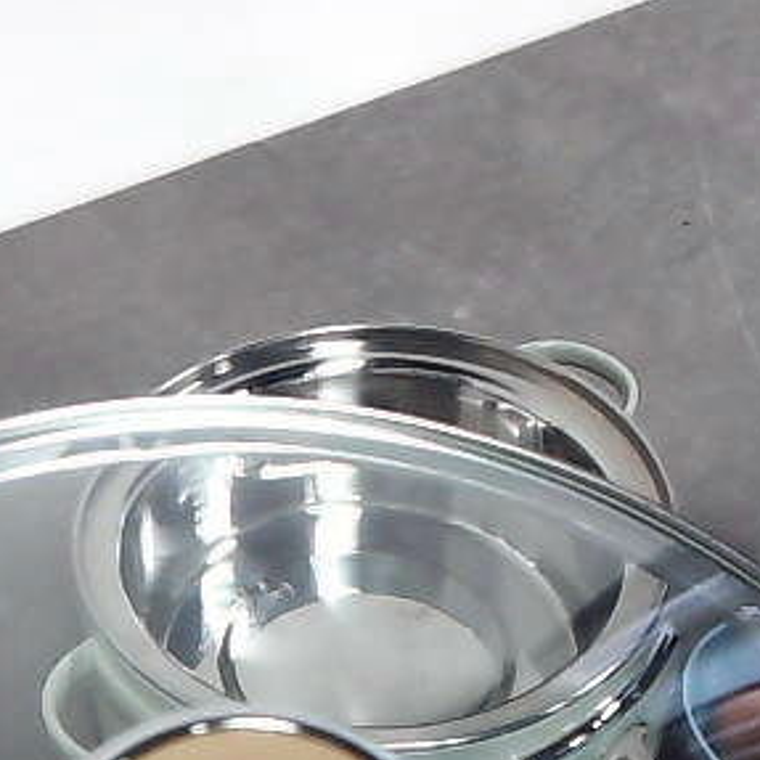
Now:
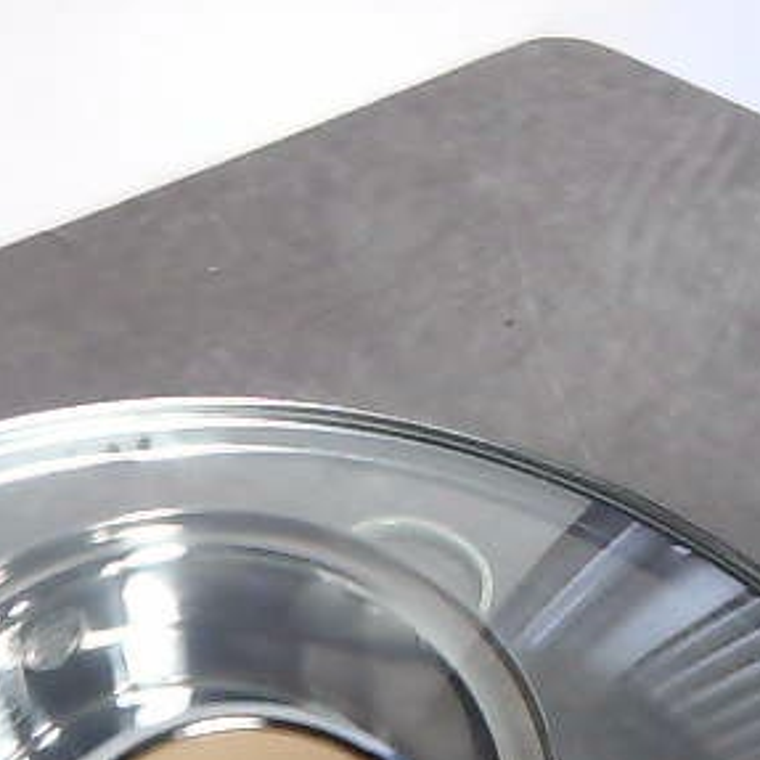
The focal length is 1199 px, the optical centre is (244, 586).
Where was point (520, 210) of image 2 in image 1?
[706, 124]
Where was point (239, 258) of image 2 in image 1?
[430, 165]
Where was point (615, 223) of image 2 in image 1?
out of view
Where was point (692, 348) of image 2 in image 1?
out of view
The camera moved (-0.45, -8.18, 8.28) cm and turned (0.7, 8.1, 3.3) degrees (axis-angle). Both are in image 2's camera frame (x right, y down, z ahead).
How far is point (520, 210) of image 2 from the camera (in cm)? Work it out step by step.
Match in image 1: (706, 124)
Lens distortion: small
Without the rotation = (706, 124) rotated by (-0.7, -8.1, -3.3) degrees = (493, 139)
Disparity in y = 139 - 210 = -71 px
Pixels from centre = 139 - 586 = -447 px
Depth = (focal length * move down - pixels from centre * move ahead) / disparity = (1199 * (-8.18) - (-447) * 8.28) / (-71) = (-9807.82 - (-3701.16)) / (-71) = -6106.66 / (-71) = 86.0 cm
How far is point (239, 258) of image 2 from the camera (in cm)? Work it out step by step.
Match in image 1: (430, 165)
Lens distortion: small
Without the rotation = (430, 165) rotated by (-0.7, -8.1, -3.3) degrees = (235, 181)
Disparity in y = 181 - 258 = -77 px
Pixels from centre = 181 - 586 = -405 px
Depth = (focal length * move down - pixels from centre * move ahead) / disparity = (1199 * (-8.18) - (-405) * 8.28) / (-77) = (-9807.82 - (-3353.4)) / (-77) = -6454.42 / (-77) = 83.8 cm
